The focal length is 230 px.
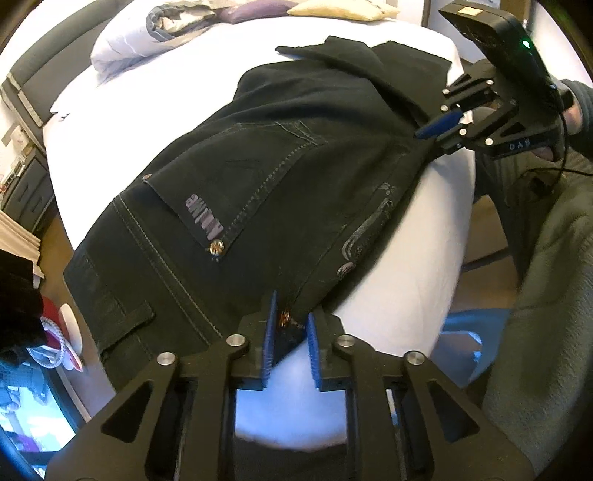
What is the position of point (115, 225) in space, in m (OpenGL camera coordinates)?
(-0.117, 0.010, -0.121)

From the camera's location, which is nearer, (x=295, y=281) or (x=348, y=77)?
(x=295, y=281)

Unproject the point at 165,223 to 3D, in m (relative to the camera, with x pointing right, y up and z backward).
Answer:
(-0.076, 0.011, -0.126)

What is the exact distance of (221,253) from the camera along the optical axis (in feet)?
0.405

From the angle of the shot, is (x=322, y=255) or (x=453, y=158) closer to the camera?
(x=322, y=255)

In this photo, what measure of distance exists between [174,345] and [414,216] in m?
0.172

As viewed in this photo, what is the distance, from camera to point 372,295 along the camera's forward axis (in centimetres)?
13.0

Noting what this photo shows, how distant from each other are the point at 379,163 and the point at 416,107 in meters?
0.107

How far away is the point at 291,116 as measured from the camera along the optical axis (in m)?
0.159

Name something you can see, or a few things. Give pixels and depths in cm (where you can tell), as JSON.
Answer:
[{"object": "pants", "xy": [296, 177], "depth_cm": 13.5}, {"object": "rumpled duvet", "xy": [155, 37]}, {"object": "bed", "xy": [400, 281]}]

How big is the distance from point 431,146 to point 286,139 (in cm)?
12.1

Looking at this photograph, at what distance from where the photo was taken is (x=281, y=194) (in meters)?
0.133

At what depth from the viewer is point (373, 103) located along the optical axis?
0.167 meters

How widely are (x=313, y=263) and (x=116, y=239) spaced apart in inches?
4.99

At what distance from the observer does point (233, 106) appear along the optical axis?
16.7 cm

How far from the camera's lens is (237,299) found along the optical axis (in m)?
0.118

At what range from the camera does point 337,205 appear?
136mm
